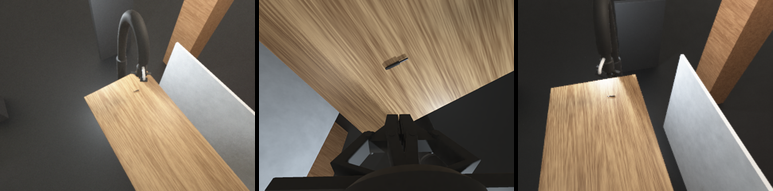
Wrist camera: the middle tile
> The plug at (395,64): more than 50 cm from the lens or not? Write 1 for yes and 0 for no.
0
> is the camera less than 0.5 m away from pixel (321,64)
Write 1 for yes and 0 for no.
1
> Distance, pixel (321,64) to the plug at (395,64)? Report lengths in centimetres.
Around 15.1 cm, point to point.
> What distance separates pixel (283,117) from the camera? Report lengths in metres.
About 0.508 m from the camera.
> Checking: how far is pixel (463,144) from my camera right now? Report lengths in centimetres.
It's roughly 177.6 cm from the lens.
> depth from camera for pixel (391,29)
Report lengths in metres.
Roughly 0.223 m from the viewpoint.
